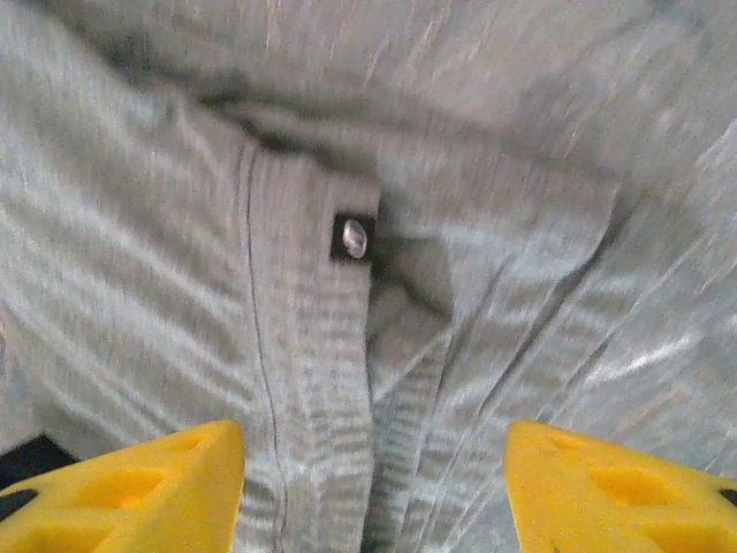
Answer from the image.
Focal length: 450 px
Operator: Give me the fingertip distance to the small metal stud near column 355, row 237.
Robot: That's about 7.1 centimetres.
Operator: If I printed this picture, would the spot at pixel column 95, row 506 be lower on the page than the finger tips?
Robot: Yes.
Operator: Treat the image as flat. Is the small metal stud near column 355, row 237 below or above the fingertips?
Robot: In the image, the small metal stud near column 355, row 237 is above the fingertips.
